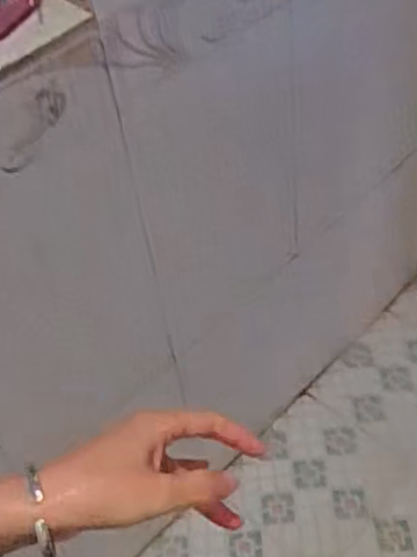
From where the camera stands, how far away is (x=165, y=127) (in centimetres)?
91.7

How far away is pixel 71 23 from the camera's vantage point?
780mm

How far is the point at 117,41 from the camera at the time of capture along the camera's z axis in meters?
0.805

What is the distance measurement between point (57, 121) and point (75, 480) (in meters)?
0.485

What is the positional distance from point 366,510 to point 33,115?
3.077 ft

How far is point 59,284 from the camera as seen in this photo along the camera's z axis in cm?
88.8

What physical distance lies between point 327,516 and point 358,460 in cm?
13.0

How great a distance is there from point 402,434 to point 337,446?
0.441 ft

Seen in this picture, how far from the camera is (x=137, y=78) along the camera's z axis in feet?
2.786

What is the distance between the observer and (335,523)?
4.319 feet

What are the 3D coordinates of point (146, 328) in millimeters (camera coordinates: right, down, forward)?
(-86, 71, 1031)

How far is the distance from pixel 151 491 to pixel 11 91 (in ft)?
1.557

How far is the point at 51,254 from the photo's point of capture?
2.836 feet

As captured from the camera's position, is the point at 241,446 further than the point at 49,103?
No

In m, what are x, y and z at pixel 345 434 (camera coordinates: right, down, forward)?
(0.274, 0.312, 1.454)

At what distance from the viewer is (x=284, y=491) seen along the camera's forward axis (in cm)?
137.0

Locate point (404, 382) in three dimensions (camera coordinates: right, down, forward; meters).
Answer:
(0.408, 0.216, 1.520)

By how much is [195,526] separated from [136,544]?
0.111 m

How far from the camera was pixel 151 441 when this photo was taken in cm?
40.2
